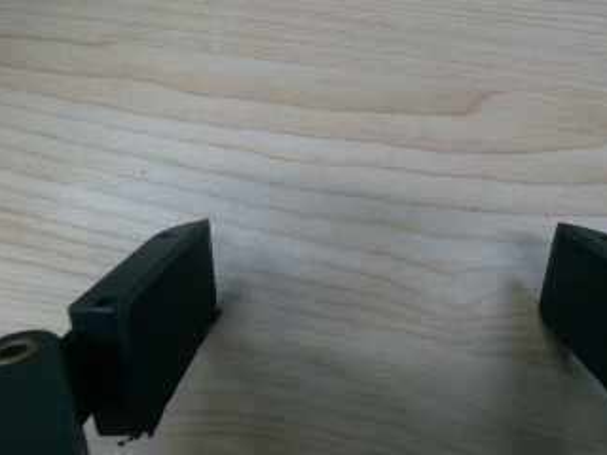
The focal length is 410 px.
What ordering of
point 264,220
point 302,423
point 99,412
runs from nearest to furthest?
point 99,412 < point 302,423 < point 264,220

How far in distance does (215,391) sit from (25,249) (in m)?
0.07

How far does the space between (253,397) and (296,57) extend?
0.357 ft

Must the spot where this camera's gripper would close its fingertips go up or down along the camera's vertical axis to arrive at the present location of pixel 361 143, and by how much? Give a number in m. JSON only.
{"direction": "up", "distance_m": 0.032}

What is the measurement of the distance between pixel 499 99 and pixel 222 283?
10.2 centimetres

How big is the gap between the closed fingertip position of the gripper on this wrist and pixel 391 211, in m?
0.01

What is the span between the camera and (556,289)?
80 millimetres

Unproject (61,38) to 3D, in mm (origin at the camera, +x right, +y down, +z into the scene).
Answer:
(-87, -68, 156)

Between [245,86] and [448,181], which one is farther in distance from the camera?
[245,86]

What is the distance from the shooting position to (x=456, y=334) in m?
0.10

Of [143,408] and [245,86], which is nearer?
[143,408]

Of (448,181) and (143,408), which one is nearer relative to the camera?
(143,408)

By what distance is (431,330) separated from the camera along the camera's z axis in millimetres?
96

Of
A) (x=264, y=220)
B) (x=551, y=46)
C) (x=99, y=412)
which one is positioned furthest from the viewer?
(x=551, y=46)

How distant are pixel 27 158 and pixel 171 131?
0.04m

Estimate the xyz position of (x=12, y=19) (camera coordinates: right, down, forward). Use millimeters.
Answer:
(-108, -78, 162)

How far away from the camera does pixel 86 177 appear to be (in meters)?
0.12

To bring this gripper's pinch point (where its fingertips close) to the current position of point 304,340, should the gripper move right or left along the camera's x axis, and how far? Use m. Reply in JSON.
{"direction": "left", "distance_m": 0.018}

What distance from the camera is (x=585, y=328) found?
0.236ft

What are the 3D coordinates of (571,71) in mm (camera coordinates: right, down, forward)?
(90, -53, 131)

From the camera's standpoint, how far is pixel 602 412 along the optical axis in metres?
0.08

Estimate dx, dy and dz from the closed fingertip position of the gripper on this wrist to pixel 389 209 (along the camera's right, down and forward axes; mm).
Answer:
(6, -11, 1)

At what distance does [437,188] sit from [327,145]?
0.04 m

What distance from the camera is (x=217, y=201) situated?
0.386 ft

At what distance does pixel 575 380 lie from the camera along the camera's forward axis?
0.287 feet

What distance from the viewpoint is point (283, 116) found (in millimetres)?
130

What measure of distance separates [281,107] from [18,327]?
0.09 meters
